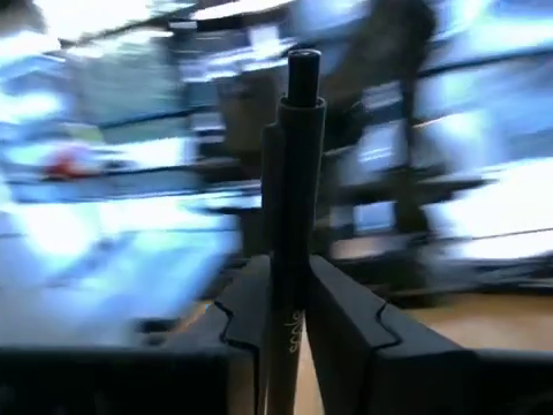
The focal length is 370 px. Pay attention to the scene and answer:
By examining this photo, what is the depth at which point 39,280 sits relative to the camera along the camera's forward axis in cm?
258.8

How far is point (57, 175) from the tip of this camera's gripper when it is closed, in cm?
435.1

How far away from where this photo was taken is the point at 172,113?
3362 mm

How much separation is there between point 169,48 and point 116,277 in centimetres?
198.7

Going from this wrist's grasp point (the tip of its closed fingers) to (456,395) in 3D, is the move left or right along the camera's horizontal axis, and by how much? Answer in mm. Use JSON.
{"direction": "right", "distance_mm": 18}

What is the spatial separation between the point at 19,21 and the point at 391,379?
4.47 metres

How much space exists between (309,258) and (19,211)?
5.03m

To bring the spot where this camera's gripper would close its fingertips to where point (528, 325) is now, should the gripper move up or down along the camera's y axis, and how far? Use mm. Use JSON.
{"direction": "down", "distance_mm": 137}

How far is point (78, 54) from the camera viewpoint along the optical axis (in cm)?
333.8

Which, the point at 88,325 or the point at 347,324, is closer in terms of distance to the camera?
the point at 347,324

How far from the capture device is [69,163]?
3.70 meters

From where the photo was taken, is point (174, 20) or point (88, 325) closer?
point (88, 325)

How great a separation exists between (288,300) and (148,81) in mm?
3620

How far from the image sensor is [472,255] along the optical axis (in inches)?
25.27

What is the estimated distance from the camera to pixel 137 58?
3.25m

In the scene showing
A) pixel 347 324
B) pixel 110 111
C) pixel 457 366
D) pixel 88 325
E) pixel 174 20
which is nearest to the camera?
pixel 457 366

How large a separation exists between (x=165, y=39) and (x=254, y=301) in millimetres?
3539

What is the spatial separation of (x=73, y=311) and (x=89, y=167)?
1929mm

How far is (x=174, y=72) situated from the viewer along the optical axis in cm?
323.8

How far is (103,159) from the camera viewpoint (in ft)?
11.79

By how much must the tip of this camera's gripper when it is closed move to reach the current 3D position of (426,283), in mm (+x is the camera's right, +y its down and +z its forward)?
(229, 96, 482)

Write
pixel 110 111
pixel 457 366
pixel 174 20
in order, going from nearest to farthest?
1. pixel 457 366
2. pixel 174 20
3. pixel 110 111

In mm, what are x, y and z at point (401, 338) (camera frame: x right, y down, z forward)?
(21, 22, 64)

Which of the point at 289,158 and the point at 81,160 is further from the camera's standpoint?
the point at 81,160

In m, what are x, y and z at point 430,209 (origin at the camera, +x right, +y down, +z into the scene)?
(0.234, 0.003, 0.592)

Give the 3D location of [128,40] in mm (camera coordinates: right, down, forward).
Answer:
(-1317, -1478, 3205)

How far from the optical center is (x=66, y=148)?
3.65m
